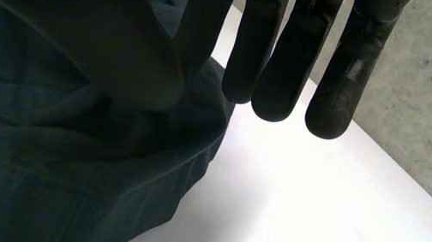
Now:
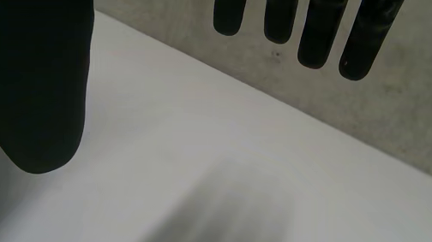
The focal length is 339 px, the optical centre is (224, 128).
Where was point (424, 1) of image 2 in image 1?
out of view
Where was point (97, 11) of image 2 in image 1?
hidden
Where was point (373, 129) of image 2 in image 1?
out of view
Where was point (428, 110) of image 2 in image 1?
out of view
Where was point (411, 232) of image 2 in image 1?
out of view
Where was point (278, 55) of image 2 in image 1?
out of view
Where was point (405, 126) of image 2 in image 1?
out of view
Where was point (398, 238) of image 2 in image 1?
out of view
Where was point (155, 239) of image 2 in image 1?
out of view
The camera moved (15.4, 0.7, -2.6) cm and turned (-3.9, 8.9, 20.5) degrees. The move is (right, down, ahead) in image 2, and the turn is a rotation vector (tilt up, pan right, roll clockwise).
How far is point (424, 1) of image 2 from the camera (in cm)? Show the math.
In image 1: out of view, so can't triangulate
Estimated depth: about 52.2 cm
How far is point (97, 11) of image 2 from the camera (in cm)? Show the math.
In image 1: hidden, so can't triangulate
Estimated depth: about 71.8 cm
